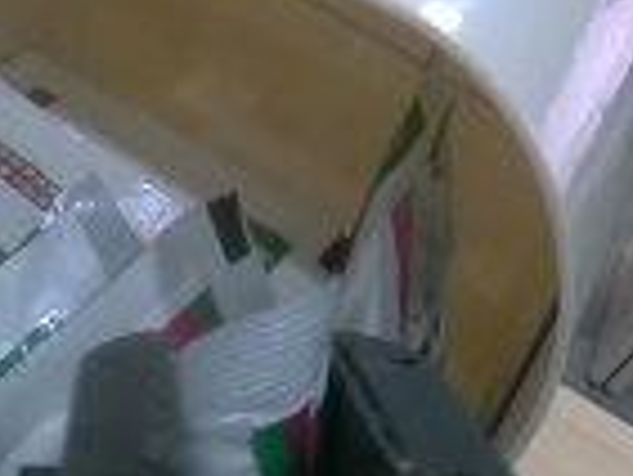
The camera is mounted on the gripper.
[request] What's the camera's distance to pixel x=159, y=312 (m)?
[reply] Pixel x=159, y=312 sits about 0.126 m away.
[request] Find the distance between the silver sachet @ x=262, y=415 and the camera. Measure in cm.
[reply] 8.9 cm from the camera.
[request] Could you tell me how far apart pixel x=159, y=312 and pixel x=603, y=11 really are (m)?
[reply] I get 0.085 m.
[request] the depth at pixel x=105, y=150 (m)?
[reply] The depth is 0.176 m.
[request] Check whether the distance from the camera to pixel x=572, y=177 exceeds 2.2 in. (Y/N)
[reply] Y
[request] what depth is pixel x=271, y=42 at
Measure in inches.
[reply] Depth: 8.2 in.
